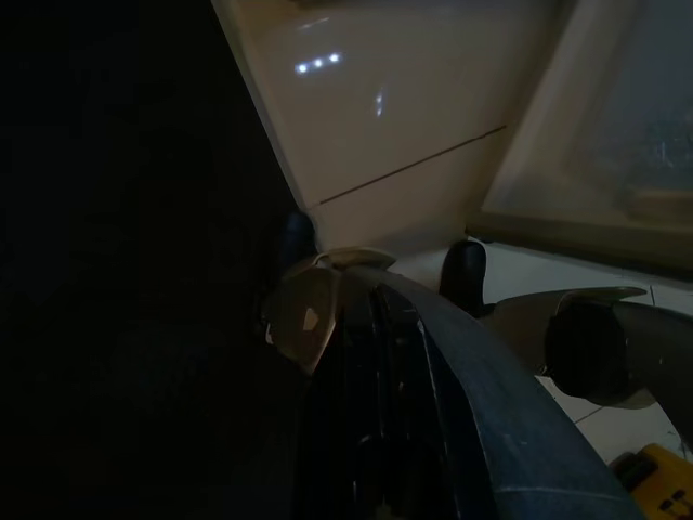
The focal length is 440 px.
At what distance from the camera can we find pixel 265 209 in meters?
0.64

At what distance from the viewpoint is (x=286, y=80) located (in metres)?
0.60

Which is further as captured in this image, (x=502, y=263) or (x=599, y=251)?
(x=502, y=263)

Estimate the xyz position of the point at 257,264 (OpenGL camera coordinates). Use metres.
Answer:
(-0.134, -0.006, -0.651)

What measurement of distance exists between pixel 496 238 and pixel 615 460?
529mm

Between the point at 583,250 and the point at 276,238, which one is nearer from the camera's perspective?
the point at 583,250

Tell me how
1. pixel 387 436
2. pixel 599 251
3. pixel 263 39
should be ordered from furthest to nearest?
1. pixel 263 39
2. pixel 599 251
3. pixel 387 436

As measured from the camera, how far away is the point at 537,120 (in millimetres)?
615

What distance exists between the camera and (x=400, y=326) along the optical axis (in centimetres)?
8.6

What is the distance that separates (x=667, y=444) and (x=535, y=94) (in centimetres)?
69.3

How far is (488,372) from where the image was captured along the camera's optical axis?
11.1cm

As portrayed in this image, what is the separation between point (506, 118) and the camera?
681 mm

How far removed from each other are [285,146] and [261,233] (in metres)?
0.13

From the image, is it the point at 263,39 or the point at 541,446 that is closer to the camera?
the point at 541,446

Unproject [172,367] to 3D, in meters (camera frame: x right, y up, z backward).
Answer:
(-0.261, -0.161, -0.646)

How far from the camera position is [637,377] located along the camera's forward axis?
0.32 meters

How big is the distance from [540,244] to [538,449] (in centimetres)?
45.7

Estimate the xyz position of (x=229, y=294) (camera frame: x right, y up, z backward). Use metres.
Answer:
(-0.176, -0.050, -0.646)

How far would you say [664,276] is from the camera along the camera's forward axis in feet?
1.08

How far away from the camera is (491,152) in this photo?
685mm

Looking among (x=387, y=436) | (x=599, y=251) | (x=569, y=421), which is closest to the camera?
(x=387, y=436)

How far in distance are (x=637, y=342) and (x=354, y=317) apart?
328 mm

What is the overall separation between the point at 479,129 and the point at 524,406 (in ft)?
2.12
